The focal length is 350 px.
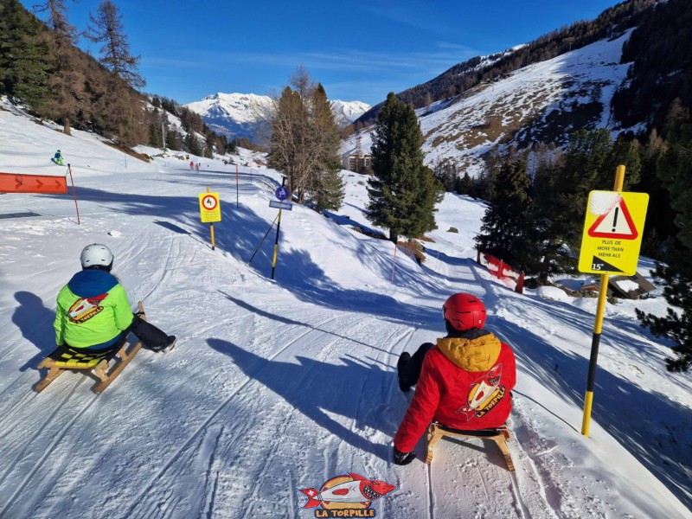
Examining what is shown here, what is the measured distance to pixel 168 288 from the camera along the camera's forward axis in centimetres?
778

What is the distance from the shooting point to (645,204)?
3.12 meters

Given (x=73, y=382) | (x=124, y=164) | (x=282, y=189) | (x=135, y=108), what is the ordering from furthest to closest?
(x=135, y=108) → (x=124, y=164) → (x=282, y=189) → (x=73, y=382)

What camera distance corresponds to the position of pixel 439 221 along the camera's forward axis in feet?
159

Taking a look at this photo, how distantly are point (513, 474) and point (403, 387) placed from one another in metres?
1.37

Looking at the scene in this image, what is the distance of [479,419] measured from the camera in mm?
2924

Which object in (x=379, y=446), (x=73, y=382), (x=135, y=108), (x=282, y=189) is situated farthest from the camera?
(x=135, y=108)

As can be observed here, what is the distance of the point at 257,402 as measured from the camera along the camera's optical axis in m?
3.86

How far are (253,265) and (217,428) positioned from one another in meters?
9.07

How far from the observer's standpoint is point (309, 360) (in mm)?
5055

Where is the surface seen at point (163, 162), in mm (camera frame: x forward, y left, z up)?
(49125, 25920, 13787)

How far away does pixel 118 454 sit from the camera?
300 centimetres

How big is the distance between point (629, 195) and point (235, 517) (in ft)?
13.9

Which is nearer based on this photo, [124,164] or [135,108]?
[124,164]

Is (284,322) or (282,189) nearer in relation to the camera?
(284,322)

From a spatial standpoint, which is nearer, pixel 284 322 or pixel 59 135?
pixel 284 322

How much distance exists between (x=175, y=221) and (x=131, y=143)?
129ft

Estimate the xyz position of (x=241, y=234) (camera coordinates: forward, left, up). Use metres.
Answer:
(13.91, 4.18, 0.99)

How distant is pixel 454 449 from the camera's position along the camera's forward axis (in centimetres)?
314

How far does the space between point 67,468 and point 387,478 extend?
103 inches

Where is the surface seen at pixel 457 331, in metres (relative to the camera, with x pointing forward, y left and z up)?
(2.74, -0.88, -0.57)

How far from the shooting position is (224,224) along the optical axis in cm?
1385

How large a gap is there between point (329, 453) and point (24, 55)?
5275 cm
